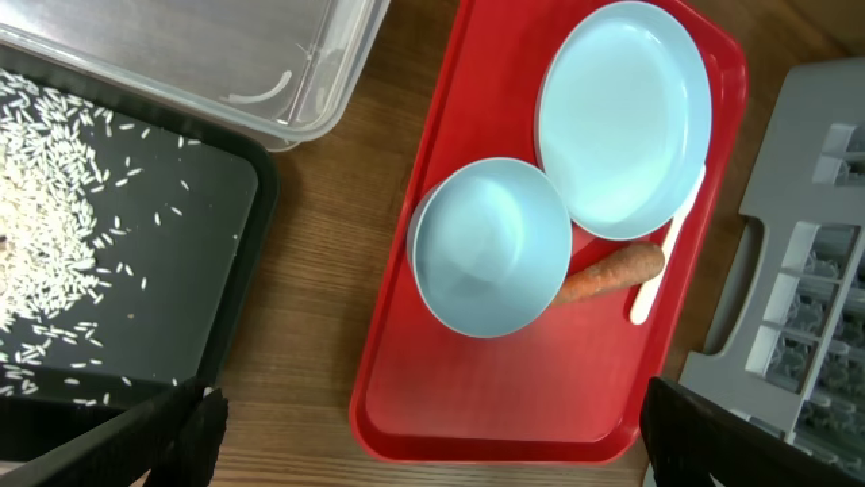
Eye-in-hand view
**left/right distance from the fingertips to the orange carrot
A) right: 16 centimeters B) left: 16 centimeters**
A) right: 16 centimeters

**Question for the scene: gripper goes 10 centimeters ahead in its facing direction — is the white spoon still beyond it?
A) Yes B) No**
A) Yes

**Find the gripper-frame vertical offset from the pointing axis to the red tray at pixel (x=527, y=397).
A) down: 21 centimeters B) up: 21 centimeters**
A) down: 21 centimeters

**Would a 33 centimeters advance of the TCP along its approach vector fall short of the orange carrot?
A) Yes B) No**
B) No

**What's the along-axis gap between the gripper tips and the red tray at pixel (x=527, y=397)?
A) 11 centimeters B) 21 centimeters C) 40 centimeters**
B) 21 centimeters

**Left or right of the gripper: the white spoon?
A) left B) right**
B) right

